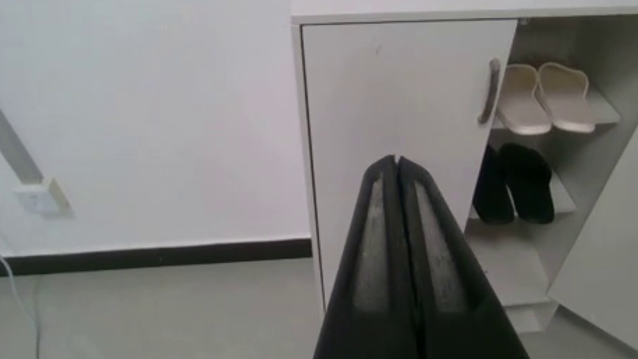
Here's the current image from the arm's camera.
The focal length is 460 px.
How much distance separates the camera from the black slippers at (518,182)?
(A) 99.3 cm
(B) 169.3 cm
(A) 99.3 cm
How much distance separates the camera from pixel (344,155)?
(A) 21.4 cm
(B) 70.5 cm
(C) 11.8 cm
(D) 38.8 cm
(B) 70.5 cm
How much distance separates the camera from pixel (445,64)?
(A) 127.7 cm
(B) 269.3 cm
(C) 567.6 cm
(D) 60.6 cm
(D) 60.6 cm
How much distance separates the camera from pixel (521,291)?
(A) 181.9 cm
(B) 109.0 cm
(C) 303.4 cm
(B) 109.0 cm
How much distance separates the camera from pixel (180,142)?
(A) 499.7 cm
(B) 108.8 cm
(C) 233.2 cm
(B) 108.8 cm
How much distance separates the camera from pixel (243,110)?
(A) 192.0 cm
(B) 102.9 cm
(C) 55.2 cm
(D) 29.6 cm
(B) 102.9 cm
